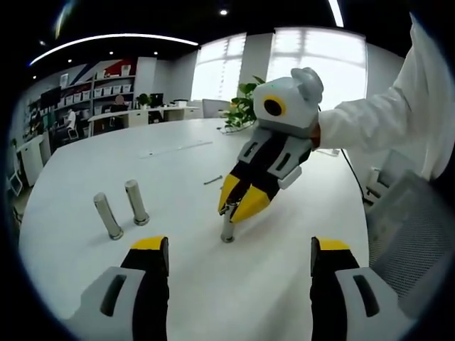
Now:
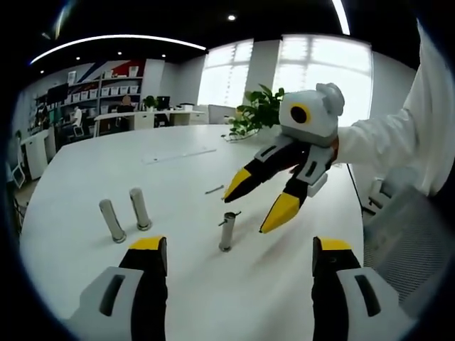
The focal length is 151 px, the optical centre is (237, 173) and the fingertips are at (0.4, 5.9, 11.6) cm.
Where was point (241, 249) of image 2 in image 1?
[244, 239]
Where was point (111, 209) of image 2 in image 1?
[107, 204]
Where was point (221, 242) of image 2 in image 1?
[223, 233]
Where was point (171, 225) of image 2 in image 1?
[169, 217]
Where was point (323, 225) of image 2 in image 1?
[324, 216]
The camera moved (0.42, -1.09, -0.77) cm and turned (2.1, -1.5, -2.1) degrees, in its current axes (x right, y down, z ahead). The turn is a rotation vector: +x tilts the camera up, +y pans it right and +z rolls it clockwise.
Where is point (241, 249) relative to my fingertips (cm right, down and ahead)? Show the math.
In image 1: (244, 239)
Lens distortion: small
With the camera's turn undone = (244, 239) rotated by (-2.1, 1.5, 2.1) degrees = (246, 246)
Parallax in x = 246 − 241 = 5 px, too small to triangulate
Depth by eye ≈ 20.0 cm
Right of the camera ≈ 0.5 cm
Down from the camera ≈ 10.9 cm
Offset = (right, down, depth) − fingertips = (0.5, 10.9, 20.0) − (0.4, 5.9, 11.6) = (0.1, 5.0, 8.4) cm
Between the fingers? no
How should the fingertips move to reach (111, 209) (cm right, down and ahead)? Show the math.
In image 1: (107, 204)
Lens distortion: too large to triangulate
Depth by eye ≈ 14.1 cm
Right of the camera ≈ -16.3 cm
Down from the camera ≈ 4.7 cm
Offset = (right, down, depth) − fingertips = (-16.3, 4.7, 14.1) − (0.4, 5.9, 11.6) = (-16.7, -1.2, 2.5) cm
Between the fingers? no
